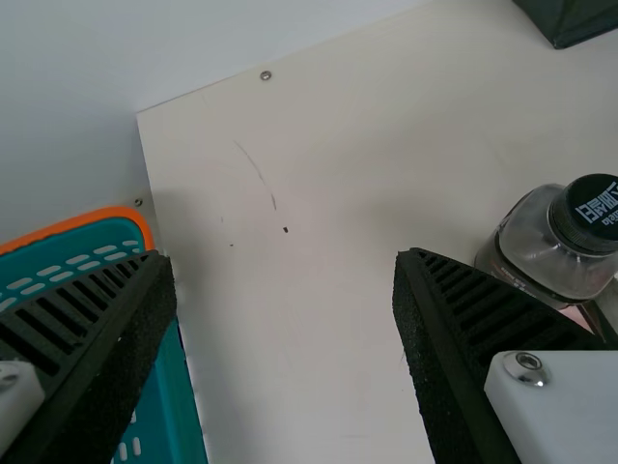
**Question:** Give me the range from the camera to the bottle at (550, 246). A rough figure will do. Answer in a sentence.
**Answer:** It's 0.21m away.

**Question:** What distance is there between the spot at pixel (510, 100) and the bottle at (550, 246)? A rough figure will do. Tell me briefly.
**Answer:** About 0.27m.

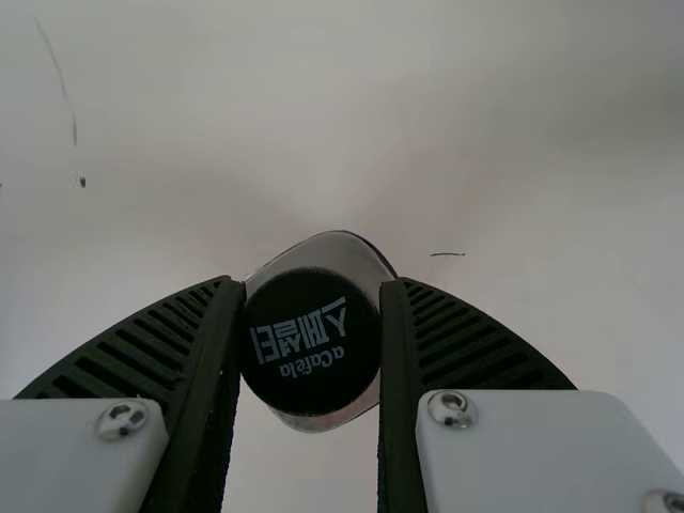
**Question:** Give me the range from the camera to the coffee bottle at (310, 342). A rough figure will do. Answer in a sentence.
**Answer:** It's 0.11m away.

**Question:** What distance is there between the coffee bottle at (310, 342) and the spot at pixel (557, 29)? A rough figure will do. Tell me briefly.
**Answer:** About 0.31m.

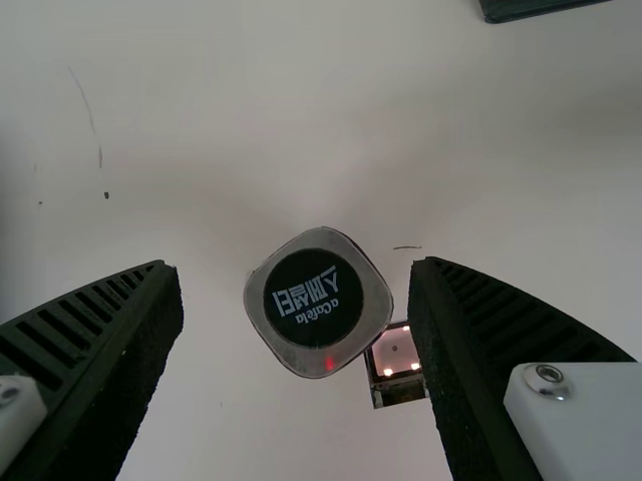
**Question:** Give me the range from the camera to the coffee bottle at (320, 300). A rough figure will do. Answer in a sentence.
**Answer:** It's 0.15m away.

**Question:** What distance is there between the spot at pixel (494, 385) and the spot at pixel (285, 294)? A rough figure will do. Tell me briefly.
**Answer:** About 0.09m.

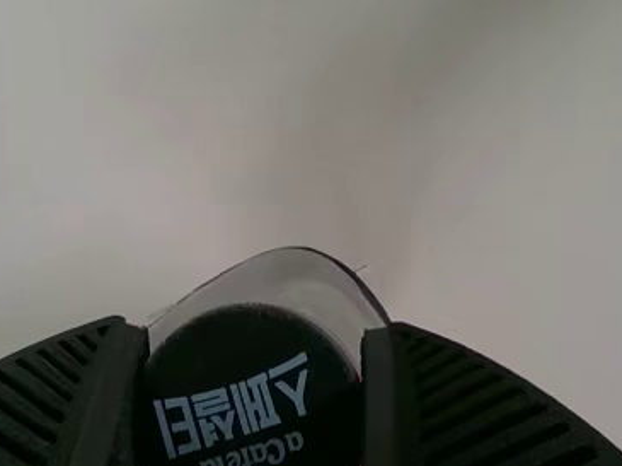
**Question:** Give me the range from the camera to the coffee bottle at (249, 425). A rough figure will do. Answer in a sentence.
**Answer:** It's 0.11m away.

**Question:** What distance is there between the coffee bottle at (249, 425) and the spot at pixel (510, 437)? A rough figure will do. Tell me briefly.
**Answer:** About 0.04m.

